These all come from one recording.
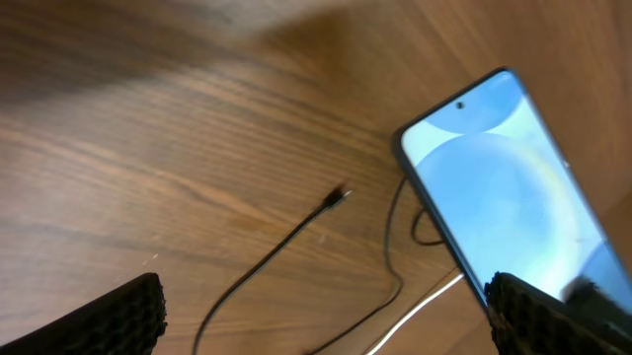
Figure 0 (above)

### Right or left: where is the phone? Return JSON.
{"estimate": "right"}

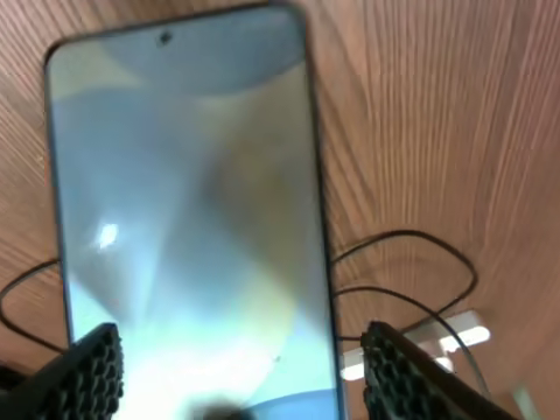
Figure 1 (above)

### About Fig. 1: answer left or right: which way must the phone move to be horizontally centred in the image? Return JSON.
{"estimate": "right"}

